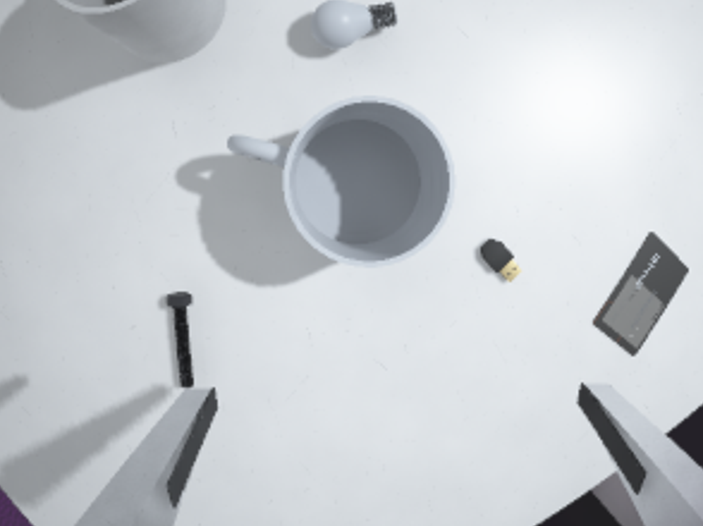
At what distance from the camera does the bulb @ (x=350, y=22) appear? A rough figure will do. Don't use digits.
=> Twenty-nine centimetres
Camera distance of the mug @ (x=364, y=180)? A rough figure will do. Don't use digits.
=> Thirty-three centimetres
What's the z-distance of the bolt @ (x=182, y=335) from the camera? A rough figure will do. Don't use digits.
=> Thirty-three centimetres
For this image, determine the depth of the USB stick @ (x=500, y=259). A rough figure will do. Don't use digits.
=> Thirty-four centimetres
